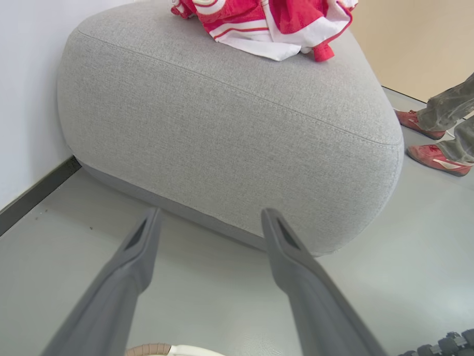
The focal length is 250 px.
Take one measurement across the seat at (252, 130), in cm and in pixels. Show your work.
Physical span ~ 51.2 cm
Endpoints: (57, 96), (403, 157)
Span in pixels = sqrt((403 - 57)**2 + (157 - 96)**2) = 351 px
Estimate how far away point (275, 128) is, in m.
0.322
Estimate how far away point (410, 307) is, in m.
0.534
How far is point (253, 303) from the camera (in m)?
0.455
